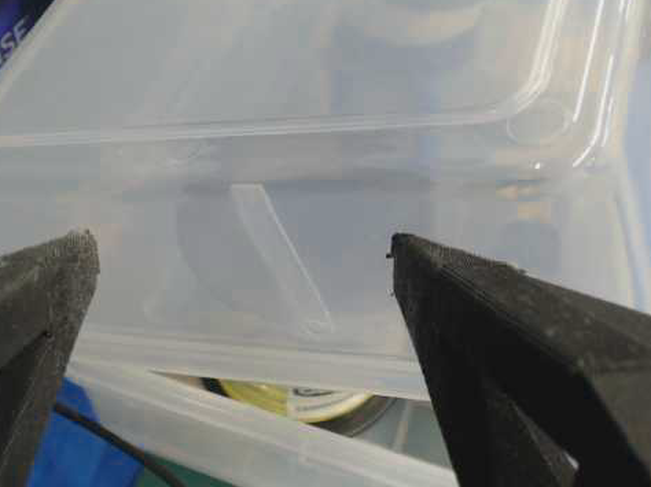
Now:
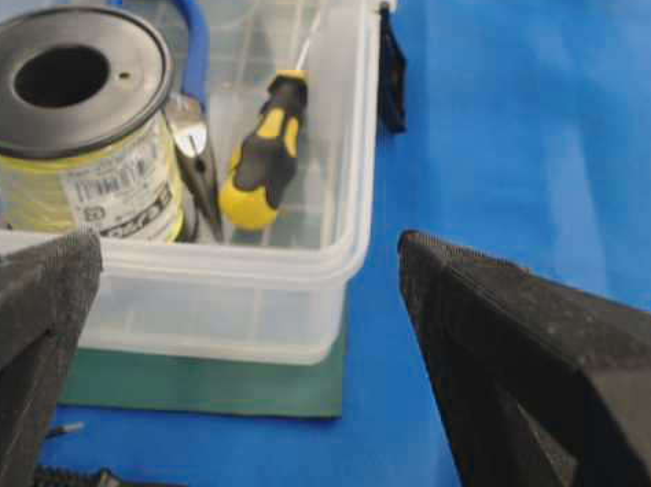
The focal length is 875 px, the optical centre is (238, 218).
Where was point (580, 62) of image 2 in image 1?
out of view
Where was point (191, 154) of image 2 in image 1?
hidden
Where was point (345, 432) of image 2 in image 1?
out of view
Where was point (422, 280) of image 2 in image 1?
on the gripper
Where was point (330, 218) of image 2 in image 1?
hidden
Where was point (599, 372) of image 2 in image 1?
on the gripper
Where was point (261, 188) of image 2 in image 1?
hidden
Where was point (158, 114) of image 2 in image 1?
hidden
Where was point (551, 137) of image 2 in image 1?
out of view
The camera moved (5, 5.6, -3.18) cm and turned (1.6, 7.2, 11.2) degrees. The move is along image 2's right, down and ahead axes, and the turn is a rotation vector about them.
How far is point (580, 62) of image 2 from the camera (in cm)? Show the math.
Match in image 1: out of view, so can't triangulate
Depth ≈ 43.1 cm
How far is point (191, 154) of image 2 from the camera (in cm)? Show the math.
Match in image 1: hidden, so can't triangulate
Depth ≈ 38.4 cm
